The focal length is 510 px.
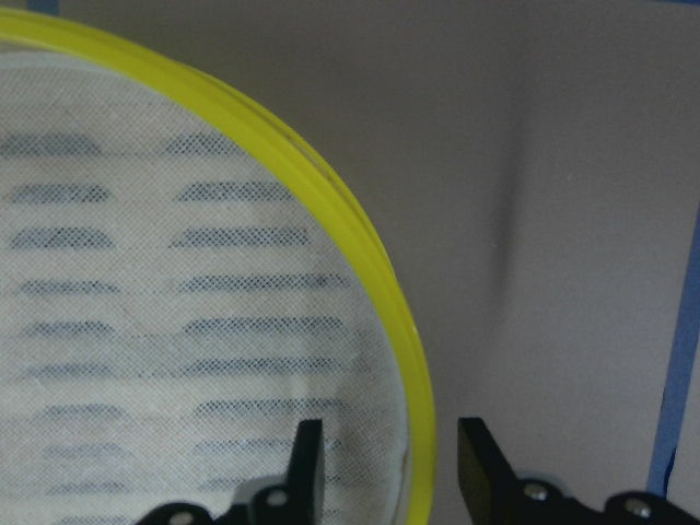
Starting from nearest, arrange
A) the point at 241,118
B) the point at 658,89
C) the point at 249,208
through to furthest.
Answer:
the point at 241,118 < the point at 249,208 < the point at 658,89

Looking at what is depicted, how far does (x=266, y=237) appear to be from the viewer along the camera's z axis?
6.04 inches

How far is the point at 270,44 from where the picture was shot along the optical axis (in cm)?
16.5

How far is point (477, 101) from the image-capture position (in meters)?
0.172

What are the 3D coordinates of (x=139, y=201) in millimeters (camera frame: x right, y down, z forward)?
(-65, -17, 151)

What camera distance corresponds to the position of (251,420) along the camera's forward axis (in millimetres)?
165

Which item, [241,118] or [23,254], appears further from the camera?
[23,254]

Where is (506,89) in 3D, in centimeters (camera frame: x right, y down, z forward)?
(5.1, -5.8, 17.1)

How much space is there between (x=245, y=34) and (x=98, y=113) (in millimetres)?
53

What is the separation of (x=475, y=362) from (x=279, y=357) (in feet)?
0.248

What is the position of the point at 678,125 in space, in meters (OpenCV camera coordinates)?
(0.113, -0.047, 0.176)

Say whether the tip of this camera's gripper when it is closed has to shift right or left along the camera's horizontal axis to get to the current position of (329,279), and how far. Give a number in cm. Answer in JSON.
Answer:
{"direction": "left", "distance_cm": 1.9}

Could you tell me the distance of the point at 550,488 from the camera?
0.113 m

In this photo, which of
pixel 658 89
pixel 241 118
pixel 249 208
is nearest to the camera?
pixel 241 118

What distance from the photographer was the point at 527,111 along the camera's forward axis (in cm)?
17.3

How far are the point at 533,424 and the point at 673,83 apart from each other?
0.134 metres

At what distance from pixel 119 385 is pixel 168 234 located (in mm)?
53

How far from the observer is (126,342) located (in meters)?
0.160

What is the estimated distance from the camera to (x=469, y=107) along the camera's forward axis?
0.172m

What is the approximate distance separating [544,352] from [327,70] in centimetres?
12.9

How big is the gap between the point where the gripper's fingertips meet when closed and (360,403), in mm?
17

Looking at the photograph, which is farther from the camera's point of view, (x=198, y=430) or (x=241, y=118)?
(x=198, y=430)

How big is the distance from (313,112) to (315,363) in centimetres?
8.3

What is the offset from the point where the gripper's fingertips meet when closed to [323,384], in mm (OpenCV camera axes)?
(-22, -20, 3)

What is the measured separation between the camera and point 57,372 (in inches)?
6.34

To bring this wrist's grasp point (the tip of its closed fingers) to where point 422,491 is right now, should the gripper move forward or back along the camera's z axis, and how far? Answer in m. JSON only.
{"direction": "back", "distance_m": 0.030}
